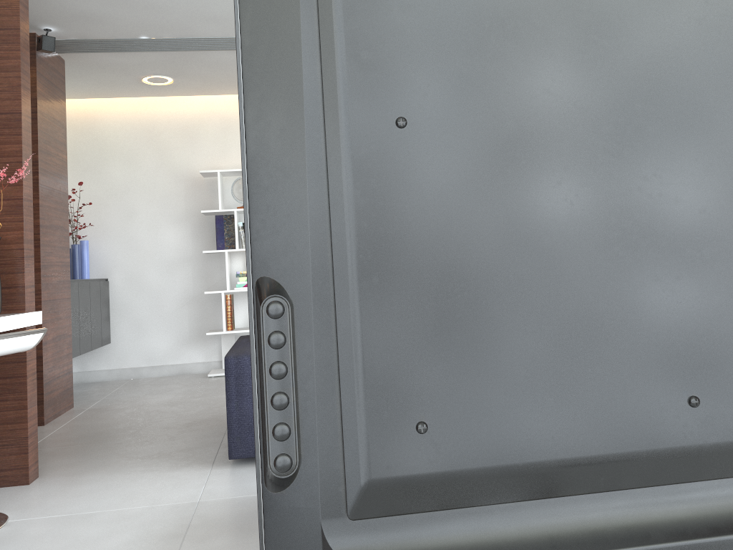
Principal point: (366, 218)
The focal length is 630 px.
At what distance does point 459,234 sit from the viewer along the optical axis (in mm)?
450

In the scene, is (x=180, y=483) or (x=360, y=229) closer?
(x=360, y=229)

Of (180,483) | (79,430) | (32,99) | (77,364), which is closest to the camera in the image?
(180,483)

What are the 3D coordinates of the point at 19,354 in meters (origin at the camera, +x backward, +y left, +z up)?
(-2.85, 1.56, -0.61)

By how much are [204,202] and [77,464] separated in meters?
3.14

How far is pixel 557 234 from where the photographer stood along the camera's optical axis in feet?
1.50

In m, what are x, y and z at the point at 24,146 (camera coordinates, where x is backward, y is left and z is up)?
(-2.95, 1.60, 0.34)

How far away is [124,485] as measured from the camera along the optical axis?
271 centimetres

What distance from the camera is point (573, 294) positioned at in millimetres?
456

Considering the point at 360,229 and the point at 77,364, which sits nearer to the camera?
the point at 360,229

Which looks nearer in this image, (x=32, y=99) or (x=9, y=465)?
(x=9, y=465)

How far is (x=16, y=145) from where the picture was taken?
9.59 feet

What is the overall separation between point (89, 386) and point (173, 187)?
1878 millimetres

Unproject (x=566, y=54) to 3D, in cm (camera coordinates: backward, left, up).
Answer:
(-47, -15, 12)

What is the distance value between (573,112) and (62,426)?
426 cm

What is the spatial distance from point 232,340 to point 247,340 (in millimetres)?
2395

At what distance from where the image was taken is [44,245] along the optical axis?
4154mm

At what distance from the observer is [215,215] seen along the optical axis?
18.7 feet

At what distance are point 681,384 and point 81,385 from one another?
5.87 metres

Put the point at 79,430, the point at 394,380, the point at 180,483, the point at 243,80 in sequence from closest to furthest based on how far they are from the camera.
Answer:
the point at 394,380
the point at 243,80
the point at 180,483
the point at 79,430

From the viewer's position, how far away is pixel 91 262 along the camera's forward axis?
5.75m

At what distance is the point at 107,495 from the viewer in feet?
8.55

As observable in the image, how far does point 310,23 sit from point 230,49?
450 centimetres
